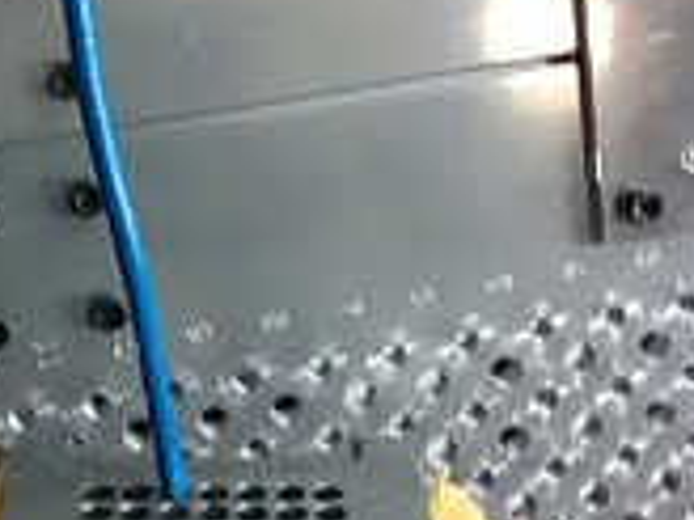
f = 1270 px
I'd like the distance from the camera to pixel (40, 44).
Maybe 31.2 cm.
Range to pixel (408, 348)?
Maybe 34.3 cm.
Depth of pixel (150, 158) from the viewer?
About 32.1 cm.
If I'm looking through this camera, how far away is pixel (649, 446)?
Looks like 36.0 cm.
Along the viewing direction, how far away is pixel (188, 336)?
It's about 33.1 cm away.
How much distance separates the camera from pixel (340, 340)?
About 33.9 cm from the camera.
